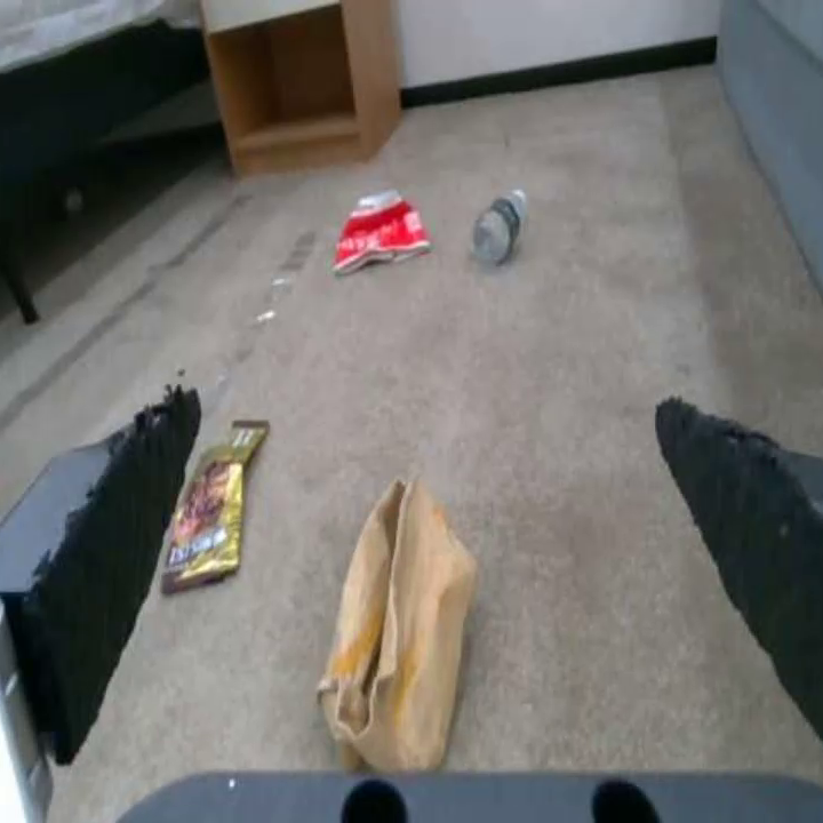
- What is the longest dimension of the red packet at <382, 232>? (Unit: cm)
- around 14.2 centimetres
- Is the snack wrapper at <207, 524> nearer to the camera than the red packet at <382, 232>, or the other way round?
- the snack wrapper
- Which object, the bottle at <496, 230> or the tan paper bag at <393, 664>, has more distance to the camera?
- the bottle
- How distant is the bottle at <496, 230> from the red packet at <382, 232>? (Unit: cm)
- around 21.1 centimetres
